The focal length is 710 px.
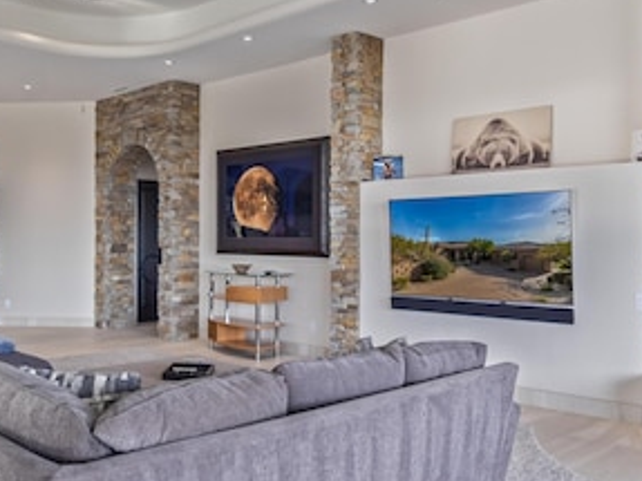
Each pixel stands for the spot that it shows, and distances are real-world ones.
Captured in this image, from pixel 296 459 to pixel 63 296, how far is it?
8253 mm

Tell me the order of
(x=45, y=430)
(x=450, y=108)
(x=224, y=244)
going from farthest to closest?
(x=224, y=244), (x=450, y=108), (x=45, y=430)

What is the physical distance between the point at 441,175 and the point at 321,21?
1.76 meters

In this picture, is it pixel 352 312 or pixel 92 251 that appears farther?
pixel 92 251

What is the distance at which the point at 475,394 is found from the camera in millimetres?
3178

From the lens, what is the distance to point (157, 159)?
29.0 ft

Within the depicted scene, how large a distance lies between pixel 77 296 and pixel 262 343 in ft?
10.7

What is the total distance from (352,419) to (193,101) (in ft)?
22.9

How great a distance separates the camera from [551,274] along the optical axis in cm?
594

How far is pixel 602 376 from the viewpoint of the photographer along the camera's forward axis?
5900 mm

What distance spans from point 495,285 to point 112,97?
577 cm

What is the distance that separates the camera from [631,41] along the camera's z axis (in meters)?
5.95

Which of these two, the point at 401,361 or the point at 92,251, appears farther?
the point at 92,251

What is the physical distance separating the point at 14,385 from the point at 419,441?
5.11ft

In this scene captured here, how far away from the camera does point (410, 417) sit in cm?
279

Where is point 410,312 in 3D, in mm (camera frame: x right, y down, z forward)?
(756, 652, 6783)

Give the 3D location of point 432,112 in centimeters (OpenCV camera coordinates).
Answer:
(97, -118, 691)

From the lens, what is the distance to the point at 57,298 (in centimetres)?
969

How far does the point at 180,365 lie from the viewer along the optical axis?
4.83 m

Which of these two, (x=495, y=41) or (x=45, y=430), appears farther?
(x=495, y=41)

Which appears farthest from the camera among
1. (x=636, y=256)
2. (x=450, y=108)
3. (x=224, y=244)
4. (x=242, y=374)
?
(x=224, y=244)

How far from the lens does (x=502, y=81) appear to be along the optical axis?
21.5 feet

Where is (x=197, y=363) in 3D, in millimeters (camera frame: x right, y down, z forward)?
(-889, 882, 4990)
